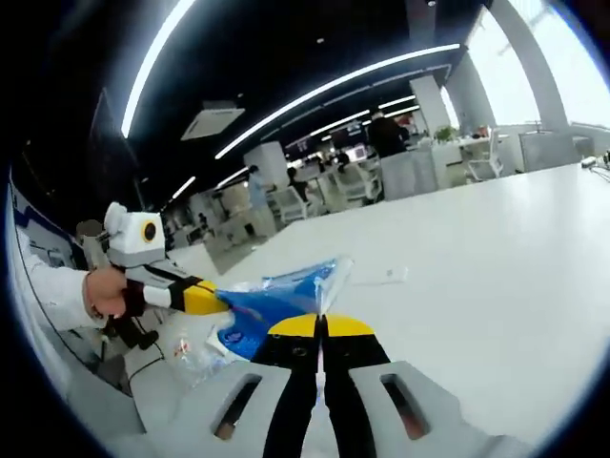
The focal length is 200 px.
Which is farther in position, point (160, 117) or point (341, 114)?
point (341, 114)

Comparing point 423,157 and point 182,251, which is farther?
point 182,251

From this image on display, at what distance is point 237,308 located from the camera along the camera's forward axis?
16.5 cm

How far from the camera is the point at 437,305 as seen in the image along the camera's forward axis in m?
0.280

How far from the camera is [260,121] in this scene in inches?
158.59

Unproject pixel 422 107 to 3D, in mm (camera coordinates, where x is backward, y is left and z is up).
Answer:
(-4258, -2872, 3093)

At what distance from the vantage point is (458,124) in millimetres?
4104

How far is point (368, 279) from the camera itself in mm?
446

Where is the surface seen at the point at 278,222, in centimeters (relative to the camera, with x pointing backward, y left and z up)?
(-383.1, 71.4, -1.3)

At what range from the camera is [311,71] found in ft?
9.279

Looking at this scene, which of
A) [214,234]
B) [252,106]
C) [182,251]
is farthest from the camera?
[214,234]

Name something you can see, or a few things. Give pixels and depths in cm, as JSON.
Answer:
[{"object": "power strip", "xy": [386, 277], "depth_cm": 42.3}]

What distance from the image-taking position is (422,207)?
70.8 centimetres

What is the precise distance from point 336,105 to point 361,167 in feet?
9.248

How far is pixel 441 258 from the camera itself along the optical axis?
0.391m

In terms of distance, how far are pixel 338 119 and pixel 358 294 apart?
17.229ft

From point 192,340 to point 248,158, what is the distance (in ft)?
17.141

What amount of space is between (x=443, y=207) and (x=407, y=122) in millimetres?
5179
